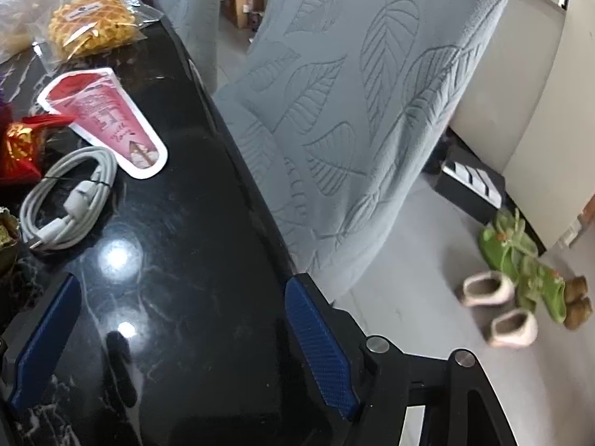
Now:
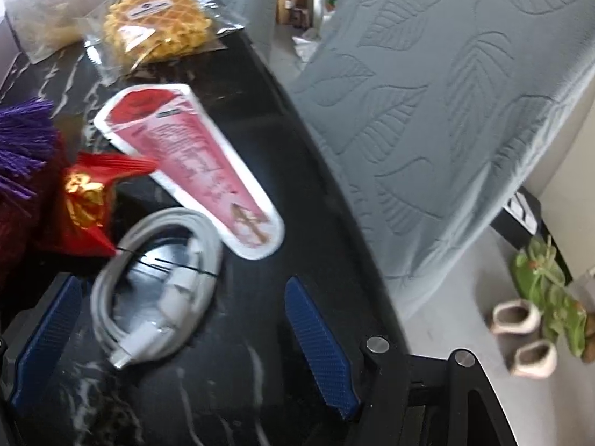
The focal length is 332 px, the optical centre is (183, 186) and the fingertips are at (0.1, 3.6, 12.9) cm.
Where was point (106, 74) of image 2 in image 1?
[50, 67]
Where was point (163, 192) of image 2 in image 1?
[82, 141]
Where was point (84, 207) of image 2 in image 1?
[19, 146]
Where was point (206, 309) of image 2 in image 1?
[101, 210]
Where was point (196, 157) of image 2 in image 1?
[108, 114]
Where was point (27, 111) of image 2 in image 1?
out of view
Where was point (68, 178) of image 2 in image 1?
[9, 127]
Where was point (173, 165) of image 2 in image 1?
[91, 121]
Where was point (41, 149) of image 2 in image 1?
out of view
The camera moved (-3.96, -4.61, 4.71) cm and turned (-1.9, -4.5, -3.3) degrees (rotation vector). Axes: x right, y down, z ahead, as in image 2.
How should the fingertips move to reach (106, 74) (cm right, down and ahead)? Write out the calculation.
Same point in image 1: (50, 67)
Lens distortion: too large to triangulate
Depth: about 23.6 cm
Right of the camera: about -5.8 cm
Down from the camera: about -8.5 cm
From the fingertips = (right, down, depth) - fingertips = (-5.8, -8.5, 23.6) - (0.1, 3.6, 12.9) = (-5.9, -12.1, 10.7) cm
If I closed now, would that point be between the fingertips? no
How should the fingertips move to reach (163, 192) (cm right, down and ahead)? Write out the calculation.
Same point in image 1: (82, 141)
Lens distortion: small
Without the rotation = (82, 141) rotated by (1.9, 4.5, 3.3) degrees = (112, 126)
Shift in y = 126 - 192 = -66 px
Pixels from centre = 126 - 186 = -60 px
Depth = (focal length * move down - pixels from centre * move ahead) / shift = (332 * (-4.61) - (-60) * 4.71) / (-66) = (-1530.52 - (-282.6)) / (-66) = -1247.92 / (-66) = 18.9 cm
Right of the camera = (x - centre x) * depth / focal length = (163 - 183) * 18.9 / 332 = -1.1 cm
Down from the camera = (y - centre y) * depth / focal length = (192 - 186) * 18.9 / 332 = 0.3 cm
From the fingertips = (right, down, depth) - fingertips = (-1.1, 0.3, 18.9) - (0.1, 3.6, 12.9) = (-1.2, -3.3, 6.0) cm
If I closed now, would that point be between the fingertips? no
